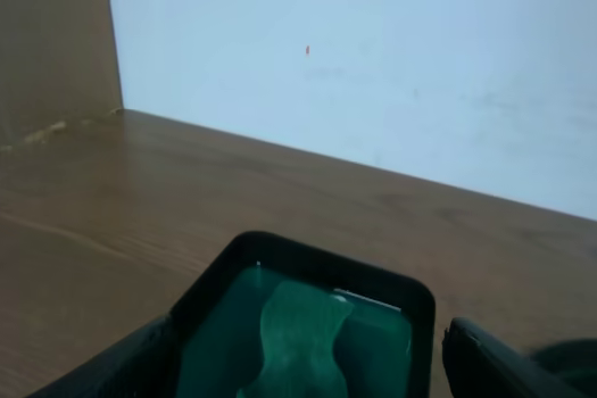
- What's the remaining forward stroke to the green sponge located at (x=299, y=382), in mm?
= 96
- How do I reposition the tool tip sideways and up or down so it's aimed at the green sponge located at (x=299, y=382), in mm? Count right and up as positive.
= (-8, -140)
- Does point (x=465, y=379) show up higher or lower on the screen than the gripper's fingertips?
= lower
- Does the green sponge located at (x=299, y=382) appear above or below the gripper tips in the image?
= below
